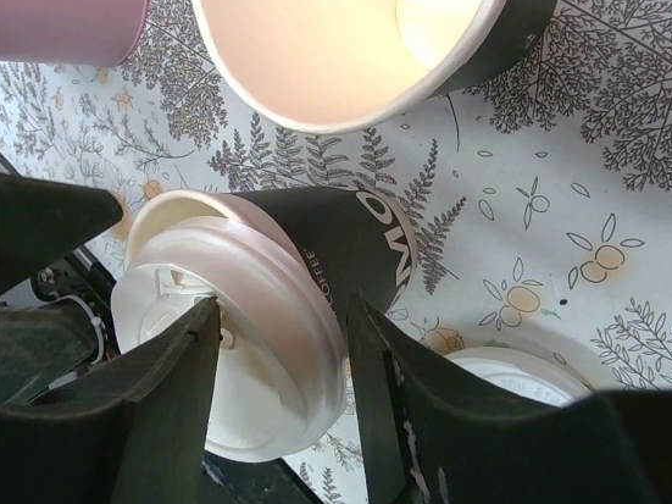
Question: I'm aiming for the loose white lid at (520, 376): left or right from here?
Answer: right

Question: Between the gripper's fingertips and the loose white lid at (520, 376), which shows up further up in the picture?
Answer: the gripper's fingertips

